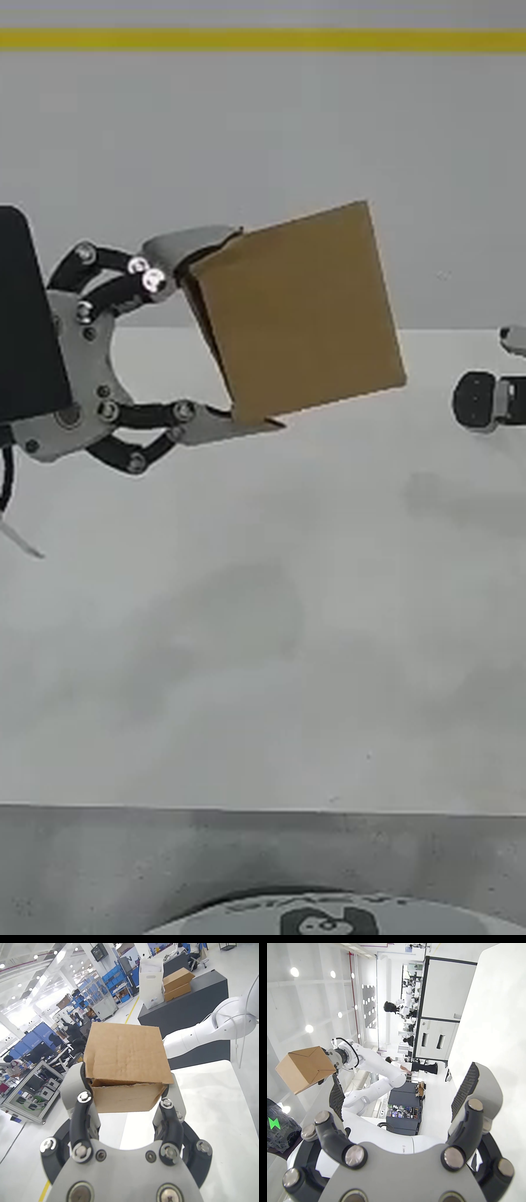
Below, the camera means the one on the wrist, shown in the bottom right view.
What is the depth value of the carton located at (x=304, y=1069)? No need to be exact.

12 inches

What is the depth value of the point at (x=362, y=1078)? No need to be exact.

247 inches

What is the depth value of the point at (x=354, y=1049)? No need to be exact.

21 inches

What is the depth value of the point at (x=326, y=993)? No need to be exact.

161 inches

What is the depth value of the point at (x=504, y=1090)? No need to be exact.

13 inches

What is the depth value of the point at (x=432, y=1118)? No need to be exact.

133 inches

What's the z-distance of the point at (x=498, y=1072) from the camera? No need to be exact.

14 inches

